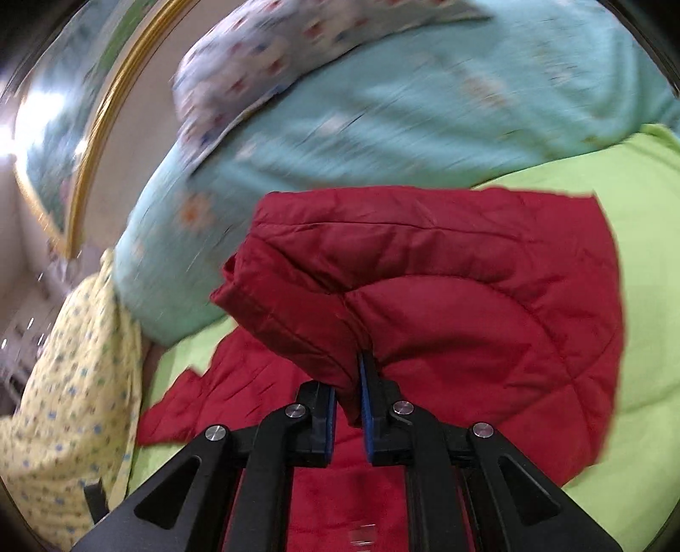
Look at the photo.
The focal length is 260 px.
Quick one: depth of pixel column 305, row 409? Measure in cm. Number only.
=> 7.4
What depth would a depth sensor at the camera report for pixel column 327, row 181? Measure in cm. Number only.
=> 37.1
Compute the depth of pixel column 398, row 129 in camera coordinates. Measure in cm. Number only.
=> 31.8
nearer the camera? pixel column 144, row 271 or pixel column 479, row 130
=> pixel column 479, row 130
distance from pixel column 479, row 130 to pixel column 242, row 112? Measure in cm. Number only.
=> 36.9
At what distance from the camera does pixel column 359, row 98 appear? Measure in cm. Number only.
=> 30.7
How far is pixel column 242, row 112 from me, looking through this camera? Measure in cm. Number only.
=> 32.9
